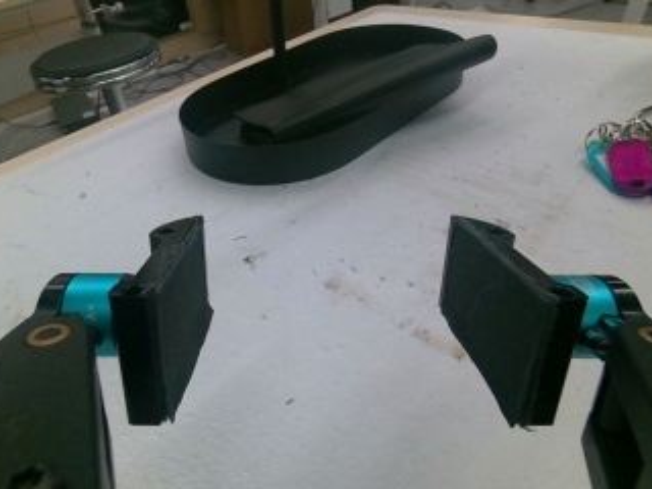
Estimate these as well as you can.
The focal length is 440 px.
Q: Along the viewing direction, how far away is point column 565, row 420? Tell me briefly.
A: Estimated at 169 mm.
Q: Could you work out the distance between point column 424, row 345 and the tags at column 638, row 170? Tell me briefly.
A: Somewhere around 182 mm.
Q: Point column 555, row 329 vs point column 349, row 180, which is nearer the lens? Tell me briefly.
A: Closer: point column 555, row 329
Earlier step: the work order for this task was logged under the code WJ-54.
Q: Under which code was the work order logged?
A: WJ-54
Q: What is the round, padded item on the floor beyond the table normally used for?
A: Sitting on
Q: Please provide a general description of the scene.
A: Two black gripper jaws with blue-green fittings are held open above a white work surface with some brown marks. A dark oval tray with a long dark object resting in it lies towards the back, and a pink and a turquoise item with metal rings are at the right edge. A round stool and some cables are visible on the floor in the background.
Q: closest to cam between point column 424, row 345 and the tags at column 638, row 170? Tell me briefly.
A: Point column 424, row 345, it seems.
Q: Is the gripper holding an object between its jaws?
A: No, there is nothing held between the jaws.
